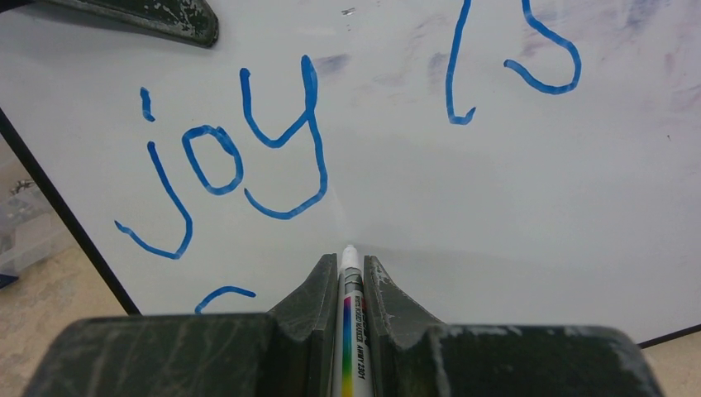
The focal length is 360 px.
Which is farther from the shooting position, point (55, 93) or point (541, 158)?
point (541, 158)

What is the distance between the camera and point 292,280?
0.192 metres

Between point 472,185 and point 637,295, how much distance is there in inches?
6.04

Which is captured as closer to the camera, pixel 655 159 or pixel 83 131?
pixel 83 131

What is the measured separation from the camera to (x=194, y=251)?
0.581 feet

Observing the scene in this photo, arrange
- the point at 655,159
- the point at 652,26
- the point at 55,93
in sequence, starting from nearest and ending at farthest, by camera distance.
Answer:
the point at 55,93 < the point at 652,26 < the point at 655,159

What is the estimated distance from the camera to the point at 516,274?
21.2 centimetres

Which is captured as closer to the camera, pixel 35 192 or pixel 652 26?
pixel 652 26

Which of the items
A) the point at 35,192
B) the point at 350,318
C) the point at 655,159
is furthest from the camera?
the point at 35,192

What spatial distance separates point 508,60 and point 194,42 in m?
0.136

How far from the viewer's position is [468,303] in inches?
8.50

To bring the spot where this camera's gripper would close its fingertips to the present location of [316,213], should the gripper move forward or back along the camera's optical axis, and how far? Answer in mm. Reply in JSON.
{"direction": "forward", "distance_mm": 31}

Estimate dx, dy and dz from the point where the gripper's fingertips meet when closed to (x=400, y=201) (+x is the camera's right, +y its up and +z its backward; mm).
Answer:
(24, 27, -35)

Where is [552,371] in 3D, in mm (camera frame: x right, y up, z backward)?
(18, -15, -32)

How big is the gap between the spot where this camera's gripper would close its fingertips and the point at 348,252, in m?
0.026

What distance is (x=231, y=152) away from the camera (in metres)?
0.162

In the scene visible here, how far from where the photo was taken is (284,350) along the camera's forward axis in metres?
0.043

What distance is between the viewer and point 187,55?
0.145 m

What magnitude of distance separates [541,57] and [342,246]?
132 mm

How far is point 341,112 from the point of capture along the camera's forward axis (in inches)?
6.38

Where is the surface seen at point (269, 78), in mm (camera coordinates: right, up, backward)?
(-38, 53, -153)

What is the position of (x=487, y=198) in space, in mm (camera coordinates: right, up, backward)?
(68, 3, -189)

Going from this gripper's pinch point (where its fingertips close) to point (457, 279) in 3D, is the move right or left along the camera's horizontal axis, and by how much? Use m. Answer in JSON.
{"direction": "right", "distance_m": 0.060}

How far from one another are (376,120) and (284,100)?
0.138 feet

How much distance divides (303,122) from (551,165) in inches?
5.09

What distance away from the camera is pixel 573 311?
23.2 cm

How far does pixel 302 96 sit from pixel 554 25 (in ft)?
0.385
